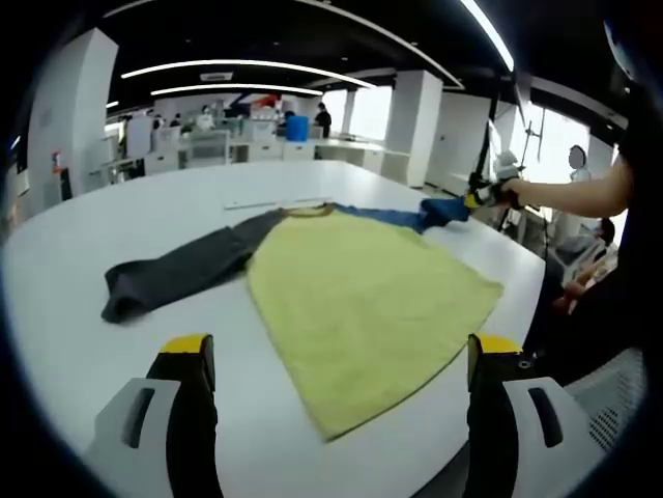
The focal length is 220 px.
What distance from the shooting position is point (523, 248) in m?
0.525

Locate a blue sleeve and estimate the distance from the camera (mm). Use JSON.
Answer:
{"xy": [394, 218], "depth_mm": 532}

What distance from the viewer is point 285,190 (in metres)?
0.634

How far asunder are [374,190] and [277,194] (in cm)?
34.7

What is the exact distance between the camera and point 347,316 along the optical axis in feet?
0.807

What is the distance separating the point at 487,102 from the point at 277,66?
4969 mm

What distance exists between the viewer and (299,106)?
18.855 ft

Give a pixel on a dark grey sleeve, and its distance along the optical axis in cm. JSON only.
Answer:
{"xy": [176, 272], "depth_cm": 25.4}

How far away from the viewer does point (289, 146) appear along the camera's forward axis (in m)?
2.268

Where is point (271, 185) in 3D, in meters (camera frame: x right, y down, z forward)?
(-0.221, -0.193, 0.670)

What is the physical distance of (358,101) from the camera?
5.211 m

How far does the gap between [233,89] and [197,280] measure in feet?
22.070

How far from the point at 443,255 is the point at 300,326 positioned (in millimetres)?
313

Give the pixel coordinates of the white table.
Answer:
(73, 311)

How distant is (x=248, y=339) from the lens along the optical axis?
19.9 cm

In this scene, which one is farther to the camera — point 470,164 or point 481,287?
point 470,164

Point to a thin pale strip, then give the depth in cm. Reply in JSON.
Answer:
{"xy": [278, 202], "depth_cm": 53.6}

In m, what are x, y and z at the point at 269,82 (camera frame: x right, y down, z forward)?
(-2.049, -4.705, 4.863)

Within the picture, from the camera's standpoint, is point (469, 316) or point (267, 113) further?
point (267, 113)

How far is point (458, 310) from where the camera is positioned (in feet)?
0.890

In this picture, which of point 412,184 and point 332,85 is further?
point 332,85
